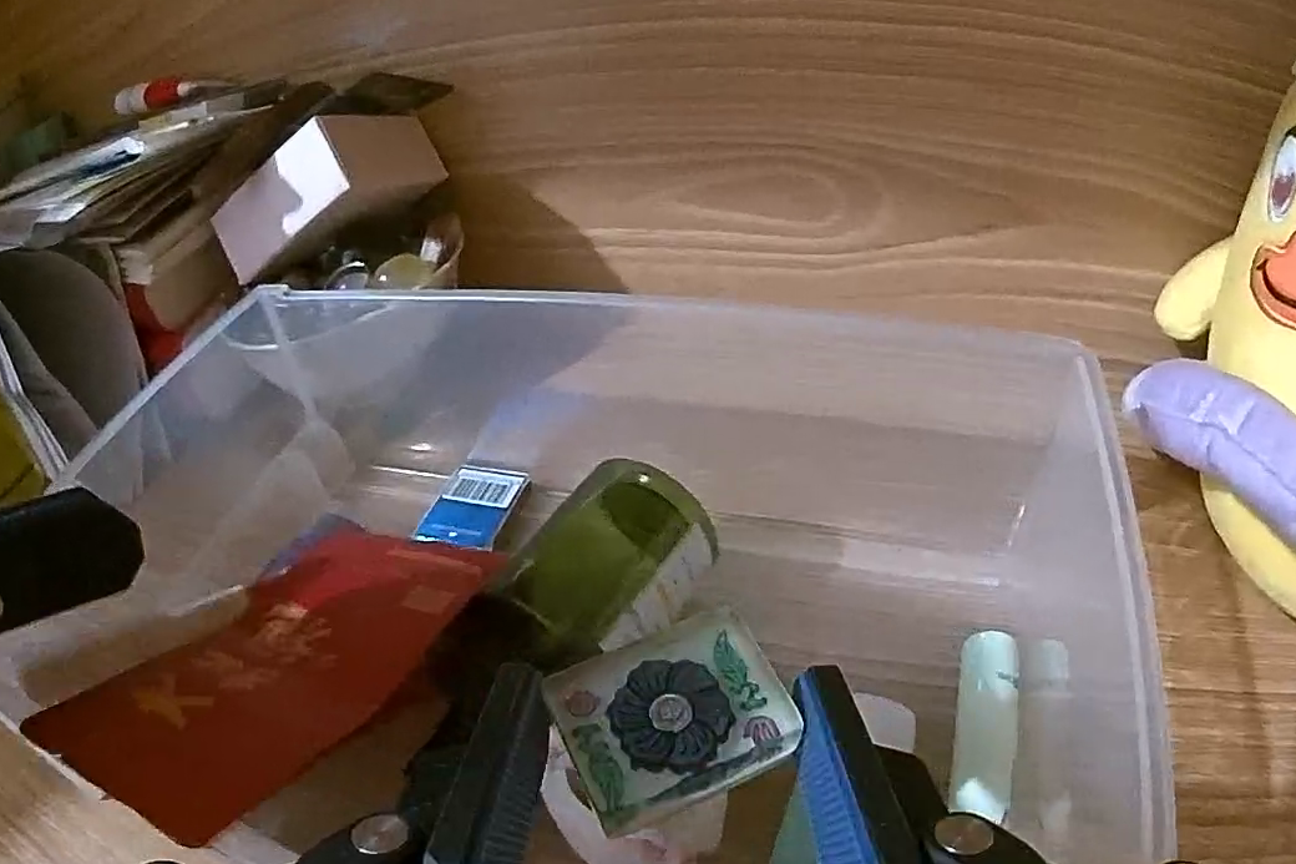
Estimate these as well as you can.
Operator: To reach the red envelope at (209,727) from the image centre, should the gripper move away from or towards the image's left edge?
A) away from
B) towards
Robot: B
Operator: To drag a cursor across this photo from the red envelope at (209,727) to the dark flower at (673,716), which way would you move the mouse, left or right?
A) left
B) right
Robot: B
